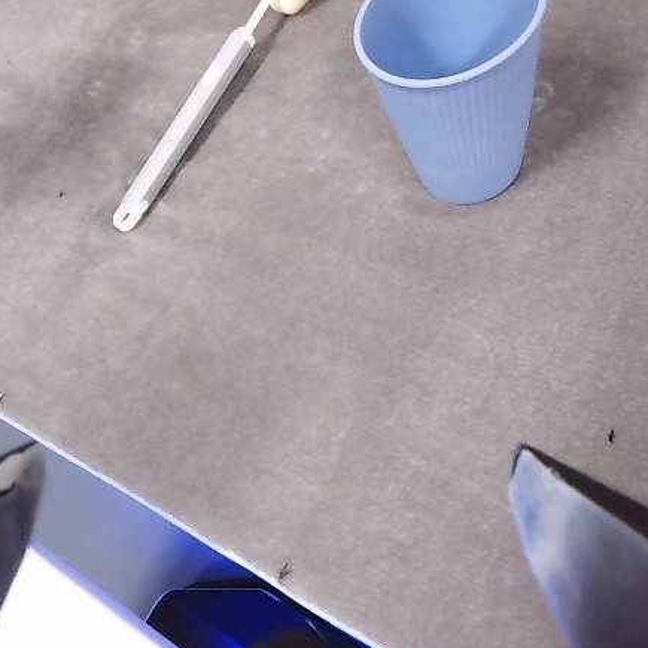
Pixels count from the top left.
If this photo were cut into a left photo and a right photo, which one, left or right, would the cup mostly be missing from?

left

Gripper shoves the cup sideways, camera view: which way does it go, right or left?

right

